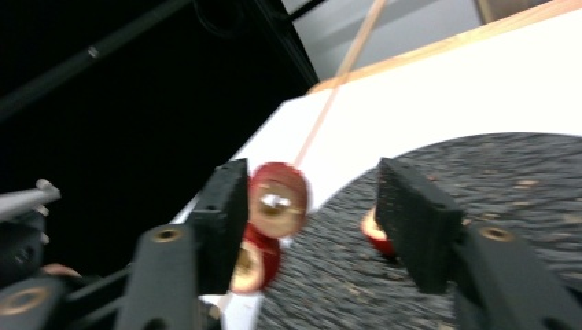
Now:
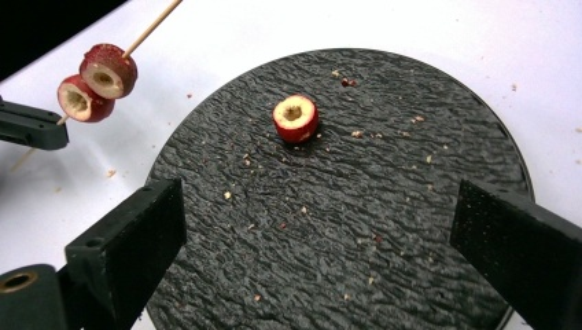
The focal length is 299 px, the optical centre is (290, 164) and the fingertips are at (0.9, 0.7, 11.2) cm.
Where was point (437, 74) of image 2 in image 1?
[516, 137]
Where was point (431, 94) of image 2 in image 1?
[525, 155]
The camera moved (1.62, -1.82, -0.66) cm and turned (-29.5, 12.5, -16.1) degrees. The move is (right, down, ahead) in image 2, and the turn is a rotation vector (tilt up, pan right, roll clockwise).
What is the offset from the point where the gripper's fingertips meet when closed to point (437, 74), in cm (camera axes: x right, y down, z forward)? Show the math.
In image 1: (516, 137)
Lens distortion: small
With the camera's turn undone = (516, 137) rotated by (29.5, -12.5, 16.1) degrees = (468, 38)
Shift in y = 38 - 74 = -36 px
Pixels from centre = 38 - 164 = -126 px
Depth = (focal length * move down - pixels from centre * move ahead) / shift = (299 * (-1.82) - (-126) * (-0.66)) / (-36) = (-544.18 - 83.16) / (-36) = -627.34 / (-36) = 17.4 cm
Right of the camera = (x - centre x) * depth / focal length = (437 - 290) * 17.4 / 299 = 8.6 cm
Down from the camera = (y - centre y) * depth / focal length = (74 - 164) * 17.4 / 299 = -5.2 cm
From the fingertips = (right, down, depth) - fingertips = (8.6, -5.2, 17.4) - (0.9, 0.7, 11.2) = (7.7, -5.9, 6.2) cm
Between the fingers? no
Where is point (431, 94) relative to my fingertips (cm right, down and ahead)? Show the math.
In image 1: (525, 155)
Lens distortion: small
With the camera's turn undone = (525, 155) rotated by (29.5, -12.5, 16.1) degrees = (465, 58)
Shift in y = 58 - 94 = -36 px
Pixels from centre = 58 - 164 = -106 px
Depth = (focal length * move down - pixels from centre * move ahead) / shift = (299 * (-1.82) - (-106) * (-0.66)) / (-36) = (-544.18 - 69.96) / (-36) = -614.14 / (-36) = 17.1 cm
Right of the camera = (x - centre x) * depth / focal length = (431 - 290) * 17.1 / 299 = 8.1 cm
Down from the camera = (y - centre y) * depth / focal length = (94 - 164) * 17.1 / 299 = -4.0 cm
From the fingertips = (right, down, depth) - fingertips = (8.1, -4.0, 17.1) - (0.9, 0.7, 11.2) = (7.2, -4.7, 5.9) cm
Between the fingers? no
